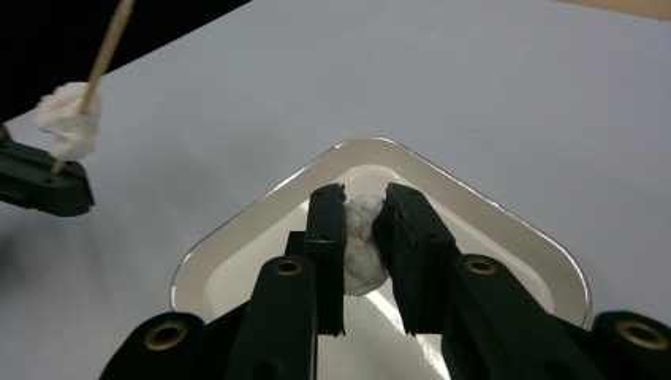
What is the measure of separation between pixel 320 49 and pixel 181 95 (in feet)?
0.47

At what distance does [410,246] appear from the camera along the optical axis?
0.256 feet

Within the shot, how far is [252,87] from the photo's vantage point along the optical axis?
0.32 m

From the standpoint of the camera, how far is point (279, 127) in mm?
269

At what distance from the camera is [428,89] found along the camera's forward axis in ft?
0.85

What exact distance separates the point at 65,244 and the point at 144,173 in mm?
71

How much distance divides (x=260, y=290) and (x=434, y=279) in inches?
1.45

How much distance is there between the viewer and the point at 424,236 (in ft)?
0.24

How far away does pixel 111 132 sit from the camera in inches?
12.53

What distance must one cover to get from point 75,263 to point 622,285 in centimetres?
30.2

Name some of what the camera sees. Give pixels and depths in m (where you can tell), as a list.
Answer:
- tray (261,214): 0.200 m
- skewer (98,67)

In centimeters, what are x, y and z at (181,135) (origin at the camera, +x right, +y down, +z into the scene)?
(-13.1, -4.6, 29.2)

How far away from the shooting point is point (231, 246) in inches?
7.72

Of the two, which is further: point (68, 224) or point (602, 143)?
point (68, 224)

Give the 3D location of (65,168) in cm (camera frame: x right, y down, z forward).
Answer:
(-12.1, -0.9, 15.4)

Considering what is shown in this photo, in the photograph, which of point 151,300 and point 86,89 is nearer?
point 86,89

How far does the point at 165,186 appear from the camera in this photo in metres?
0.25

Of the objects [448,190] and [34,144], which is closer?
[448,190]
